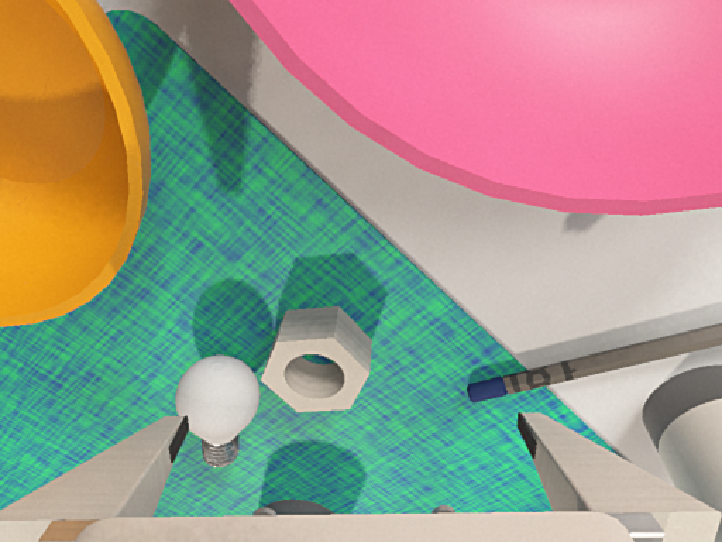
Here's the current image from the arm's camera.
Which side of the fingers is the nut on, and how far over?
1.4 cm to the left
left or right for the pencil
right
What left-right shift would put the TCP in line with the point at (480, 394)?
4.5 cm to the right
